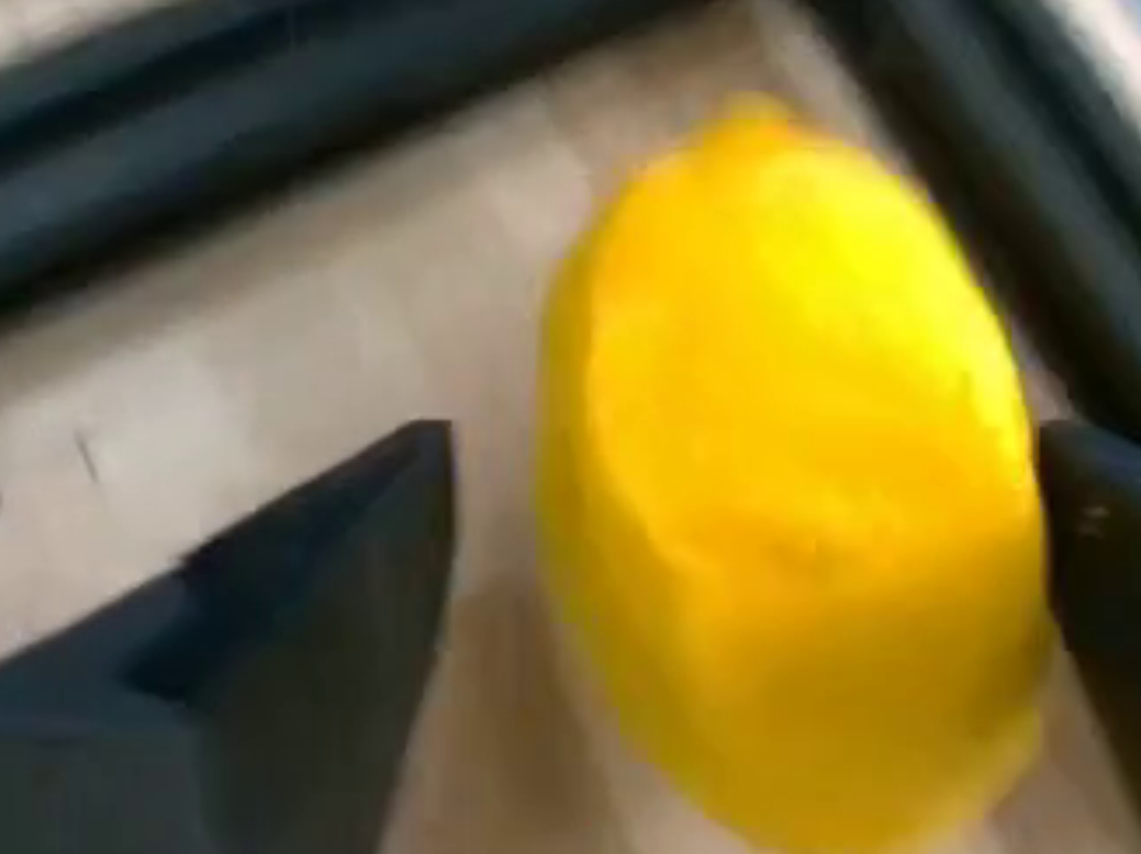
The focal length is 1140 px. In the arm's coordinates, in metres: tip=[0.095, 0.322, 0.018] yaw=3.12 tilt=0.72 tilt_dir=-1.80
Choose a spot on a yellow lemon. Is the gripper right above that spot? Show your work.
Yellow lemon: at (796, 484)
Going straight down, the gripper lands at: (759, 480)
Offset right in the image ~ -0.004 m
Offset up in the image ~ -0.004 m
Image right, in the arm's axes = (cos(yaw), sin(yaw)) = (cos(3.12), sin(3.12)) = (-1.000, 0.022)
Image up, in the arm's axes = (-sin(yaw), cos(yaw)) = (-0.022, -1.000)
Move = offset right * image right + offset up * image up = -0.004 * (-1.000, 0.022) + (-0.004) * (-0.022, -1.000) = (0.004, 0.004) m
Goal = tip + move = (0.095, 0.322) + (0.004, 0.004) = (0.099, 0.326) m
Distance to move = sqrt(0.004**2 + 0.004**2) = 0.006 m
Lined up (within 0.02 m)? 0.006 < 0.02, so yes
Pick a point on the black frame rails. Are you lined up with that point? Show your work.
Black frame rails: at (334, 29)
Going straight down, the gripper lands at: (759, 480)
Offset right in the image ~ -0.045 m
Offset up in the image ~ 0.050 m
Image right, in the arm's axes = (cos(yaw), sin(yaw)) = (cos(3.12), sin(3.12)) = (-1.000, 0.022)
Image up, in the arm's axes = (-sin(yaw), cos(yaw)) = (-0.022, -1.000)
Move = offset right * image right + offset up * image up = -0.045 * (-1.000, 0.022) + 0.050 * (-0.022, -1.000) = (0.044, -0.051) m
Goal = tip + move = (0.095, 0.322) + (0.044, -0.051) = (0.139, 0.271) m
Distance to move = sqrt(0.044**2 + (-0.051)**2) = 0.067 m
Lined up (within 0.02 m)? 0.067 >= 0.02, so no
